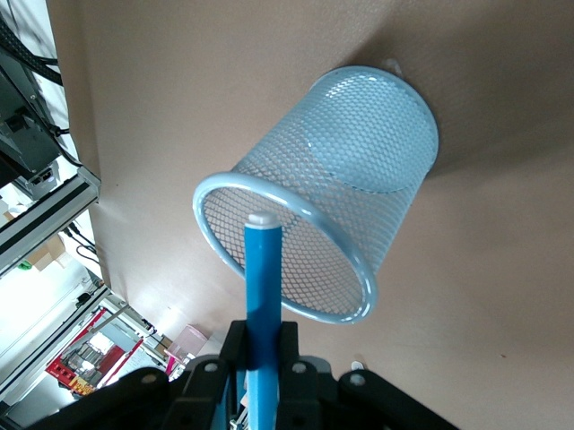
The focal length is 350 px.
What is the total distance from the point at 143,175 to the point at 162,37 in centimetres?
22.0

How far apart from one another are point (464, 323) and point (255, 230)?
0.740ft

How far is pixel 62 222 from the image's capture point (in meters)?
0.521

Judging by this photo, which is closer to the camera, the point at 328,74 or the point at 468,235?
the point at 328,74

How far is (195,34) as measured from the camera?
0.701 feet

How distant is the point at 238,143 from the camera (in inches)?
10.62

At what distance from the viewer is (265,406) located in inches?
5.75

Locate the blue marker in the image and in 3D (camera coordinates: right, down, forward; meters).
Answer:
(263, 287), at (-0.010, 0.027, 0.135)

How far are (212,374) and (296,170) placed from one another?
75mm

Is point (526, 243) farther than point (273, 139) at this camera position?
Yes

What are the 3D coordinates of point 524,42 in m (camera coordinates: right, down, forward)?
(0.087, -0.065, 0.128)

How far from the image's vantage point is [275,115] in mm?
225

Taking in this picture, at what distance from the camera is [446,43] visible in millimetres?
142

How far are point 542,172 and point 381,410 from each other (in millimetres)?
132

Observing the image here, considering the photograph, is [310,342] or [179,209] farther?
[310,342]

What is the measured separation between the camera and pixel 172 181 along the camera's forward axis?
38.5 cm

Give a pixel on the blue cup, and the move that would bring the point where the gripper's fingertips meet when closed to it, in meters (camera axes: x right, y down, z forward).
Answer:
[359,170], offset (0.038, -0.077, -0.031)

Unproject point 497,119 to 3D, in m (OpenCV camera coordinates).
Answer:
(0.092, -0.043, 0.152)

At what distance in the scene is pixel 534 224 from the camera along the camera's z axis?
178 mm
